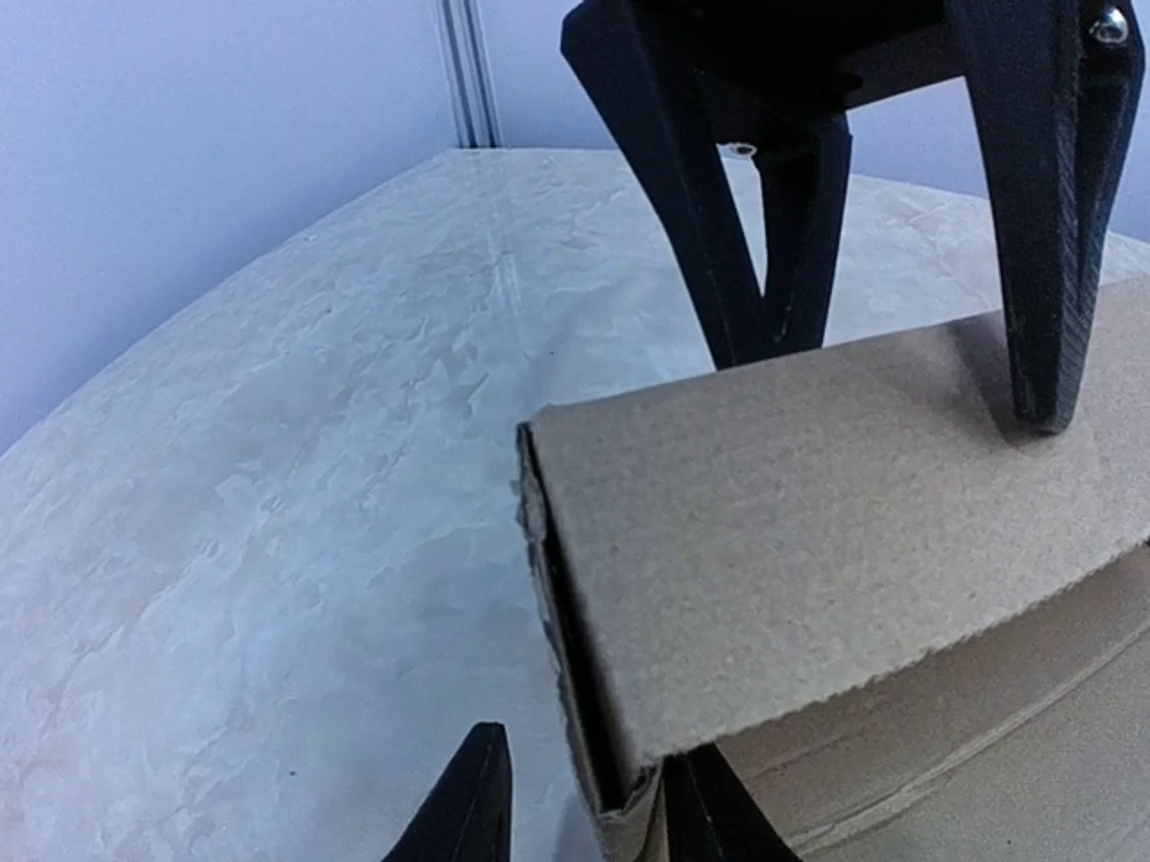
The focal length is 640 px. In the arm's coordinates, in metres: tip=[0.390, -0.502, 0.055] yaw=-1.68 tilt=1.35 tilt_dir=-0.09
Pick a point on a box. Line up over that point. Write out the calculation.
Box: at (813, 561)
Spot straight below the gripper: (584, 745)
Offset right in the image ≈ 0.028 m
Offset up in the image ≈ -0.003 m
Image right, in the arm's axes = (cos(yaw), sin(yaw)) = (cos(-1.68), sin(-1.68)) = (-0.109, -0.994)
Image up, in the arm's axes = (-sin(yaw), cos(yaw)) = (0.994, -0.109)
Move = offset right * image right + offset up * image up = 0.028 * (-0.109, -0.994) + (-0.003) * (0.994, -0.109) = (-0.006, -0.028) m
Target = tip + move = (0.390, -0.502) + (-0.006, -0.028) = (0.384, -0.530) m
Distance to move = sqrt((-0.006)^2 + (-0.028)^2) = 0.029 m
Lined up before the move (within 0.02 m)? 0.029 >= 0.02, so no
